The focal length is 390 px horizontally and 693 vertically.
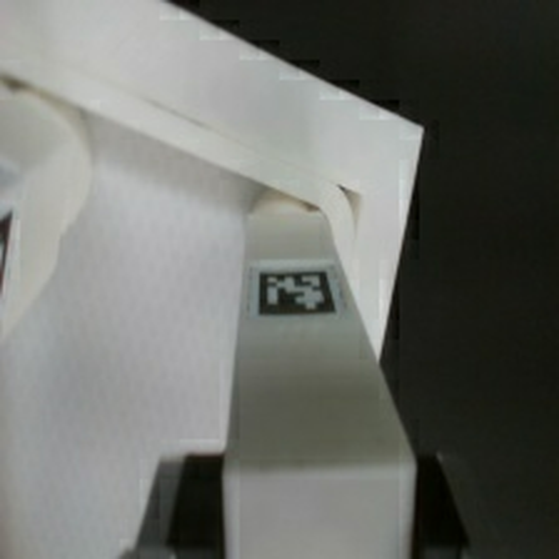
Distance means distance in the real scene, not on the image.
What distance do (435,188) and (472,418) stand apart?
81 millimetres

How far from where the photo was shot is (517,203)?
0.20m

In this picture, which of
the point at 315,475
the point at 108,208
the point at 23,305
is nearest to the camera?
the point at 315,475

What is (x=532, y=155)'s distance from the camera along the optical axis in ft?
0.65

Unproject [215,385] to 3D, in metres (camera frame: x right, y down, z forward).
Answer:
(-0.035, 0.032, 0.201)

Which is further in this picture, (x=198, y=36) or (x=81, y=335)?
(x=81, y=335)

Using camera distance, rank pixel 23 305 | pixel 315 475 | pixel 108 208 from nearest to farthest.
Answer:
pixel 315 475 → pixel 23 305 → pixel 108 208

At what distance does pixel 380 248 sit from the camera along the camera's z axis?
0.17m

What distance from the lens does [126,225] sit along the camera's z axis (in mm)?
182

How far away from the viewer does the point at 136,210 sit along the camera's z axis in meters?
0.18

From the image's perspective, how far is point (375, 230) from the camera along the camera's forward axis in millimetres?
170

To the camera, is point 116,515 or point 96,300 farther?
point 116,515

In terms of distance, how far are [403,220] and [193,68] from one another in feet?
0.31

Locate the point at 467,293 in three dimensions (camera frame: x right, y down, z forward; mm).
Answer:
(97, 5, 208)

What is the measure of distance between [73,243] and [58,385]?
0.04 m

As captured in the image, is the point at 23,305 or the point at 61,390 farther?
the point at 61,390

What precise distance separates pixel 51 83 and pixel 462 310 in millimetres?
198

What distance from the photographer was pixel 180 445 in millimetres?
205

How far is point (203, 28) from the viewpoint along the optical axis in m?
0.15

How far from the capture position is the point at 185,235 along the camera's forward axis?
0.610 ft

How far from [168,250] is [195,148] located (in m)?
0.04

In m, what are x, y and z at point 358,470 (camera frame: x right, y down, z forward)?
(0.012, 0.018, 0.066)

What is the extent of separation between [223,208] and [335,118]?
2.32 inches
